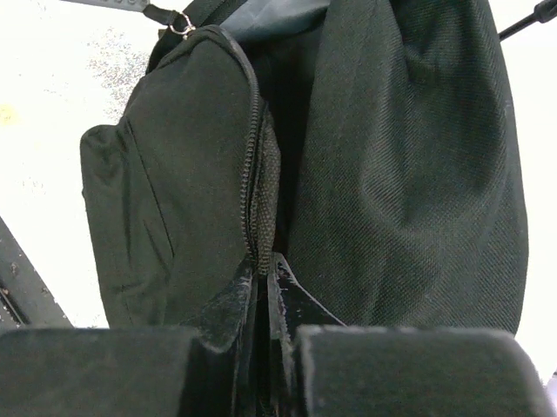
the surface at (x=446, y=383) depth estimate	3.0 centimeters
viewer distance to the surface at (x=365, y=73)	14.1 centimeters
range to the surface at (x=29, y=28)	42.2 centimeters
lens-to-surface at (x=491, y=267) distance	13.9 centimeters
